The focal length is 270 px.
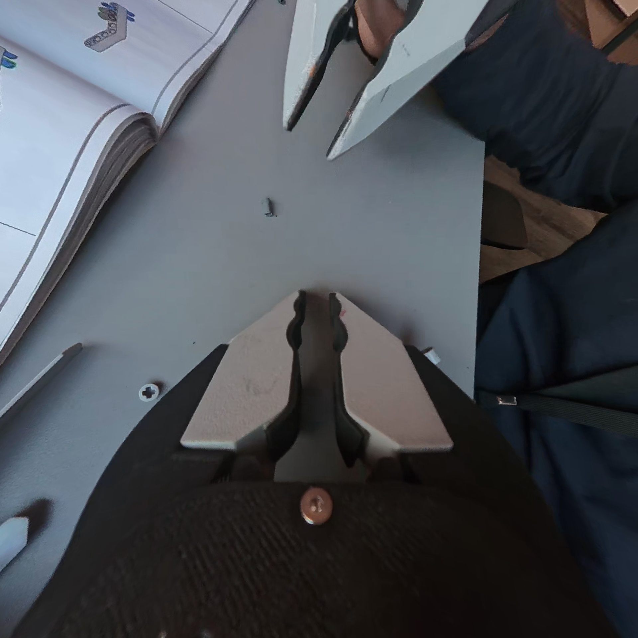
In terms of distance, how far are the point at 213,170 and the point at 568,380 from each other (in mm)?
306

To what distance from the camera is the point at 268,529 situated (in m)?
0.047

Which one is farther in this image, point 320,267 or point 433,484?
point 320,267

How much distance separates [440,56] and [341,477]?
0.190 meters

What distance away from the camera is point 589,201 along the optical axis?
11.48 inches

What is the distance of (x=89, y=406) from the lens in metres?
0.109

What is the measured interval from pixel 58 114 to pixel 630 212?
15.40 inches

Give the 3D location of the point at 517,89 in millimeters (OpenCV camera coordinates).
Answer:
(169, -196, 229)

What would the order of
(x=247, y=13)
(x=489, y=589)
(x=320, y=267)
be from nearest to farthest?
1. (x=489, y=589)
2. (x=320, y=267)
3. (x=247, y=13)

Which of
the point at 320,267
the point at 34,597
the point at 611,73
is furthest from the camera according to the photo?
the point at 611,73

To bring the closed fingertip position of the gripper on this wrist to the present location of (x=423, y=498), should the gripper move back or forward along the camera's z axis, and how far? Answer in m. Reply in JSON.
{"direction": "back", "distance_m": 0.101}

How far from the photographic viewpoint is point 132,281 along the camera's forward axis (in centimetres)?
12.6

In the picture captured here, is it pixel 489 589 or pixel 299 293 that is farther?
pixel 299 293

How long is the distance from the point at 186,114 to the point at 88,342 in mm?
140

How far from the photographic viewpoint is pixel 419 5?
3.91 inches

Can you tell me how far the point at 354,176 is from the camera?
0.637ft

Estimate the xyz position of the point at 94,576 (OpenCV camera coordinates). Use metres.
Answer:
(-0.037, 0.043, 0.045)

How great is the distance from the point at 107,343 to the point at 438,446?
0.437 ft

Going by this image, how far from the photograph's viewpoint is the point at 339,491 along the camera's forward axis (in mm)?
52

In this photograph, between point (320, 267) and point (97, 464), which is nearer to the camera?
point (97, 464)

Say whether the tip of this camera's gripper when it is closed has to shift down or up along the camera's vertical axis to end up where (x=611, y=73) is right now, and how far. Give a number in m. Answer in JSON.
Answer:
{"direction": "up", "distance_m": 0.208}

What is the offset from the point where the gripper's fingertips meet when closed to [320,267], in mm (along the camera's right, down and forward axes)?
(1, -17, 14)

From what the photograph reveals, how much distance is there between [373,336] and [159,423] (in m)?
0.071

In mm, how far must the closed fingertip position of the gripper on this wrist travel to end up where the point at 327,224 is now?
53

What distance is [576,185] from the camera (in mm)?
287

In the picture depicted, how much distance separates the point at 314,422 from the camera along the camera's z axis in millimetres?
141

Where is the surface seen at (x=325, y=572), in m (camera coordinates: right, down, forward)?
(0.001, 0.040, 0.042)
